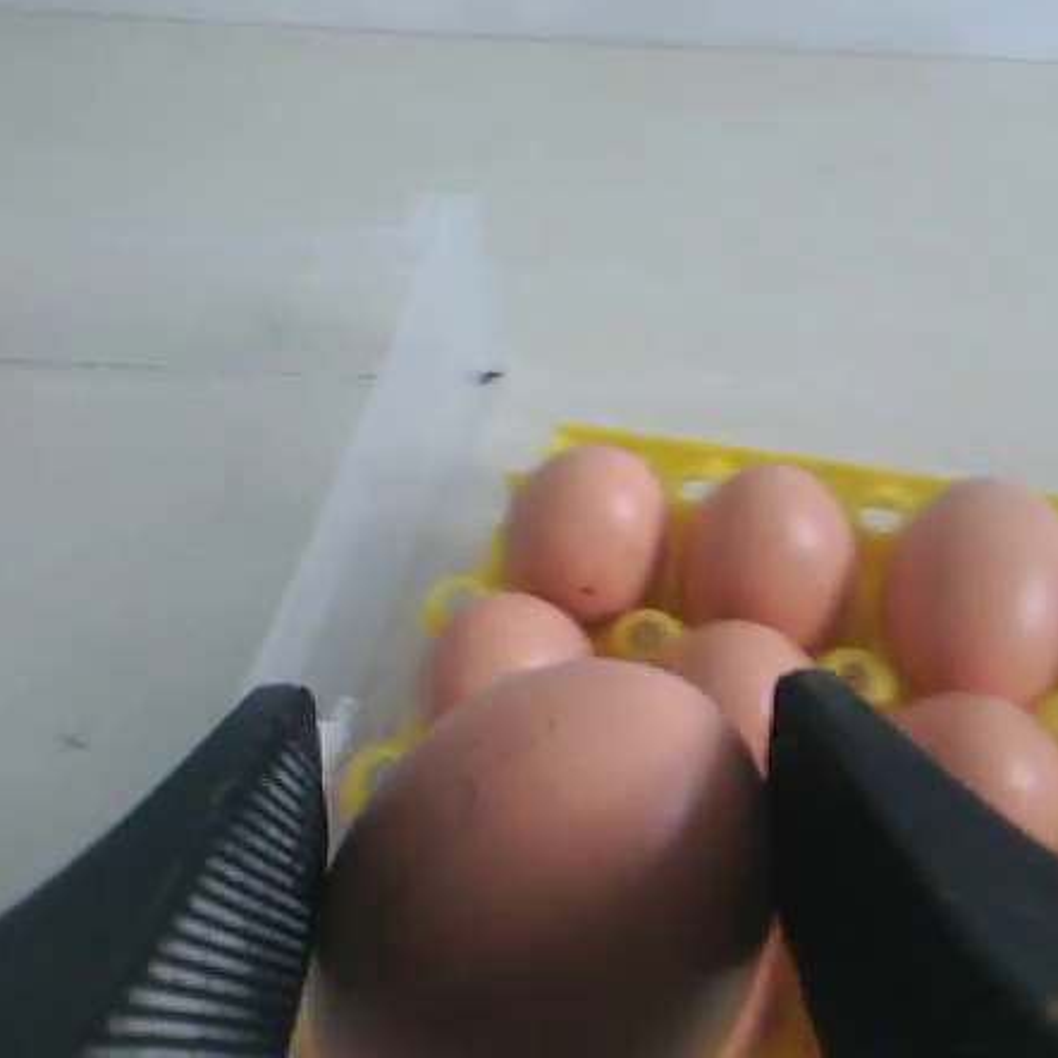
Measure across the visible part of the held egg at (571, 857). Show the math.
Actual size ≈ 3.9 cm
Edge pixels: (337, 857), (765, 857)
Apparent size = 765 - 337 = 428 px
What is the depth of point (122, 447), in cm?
40.2
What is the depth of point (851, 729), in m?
0.101
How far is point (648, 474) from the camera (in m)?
0.290
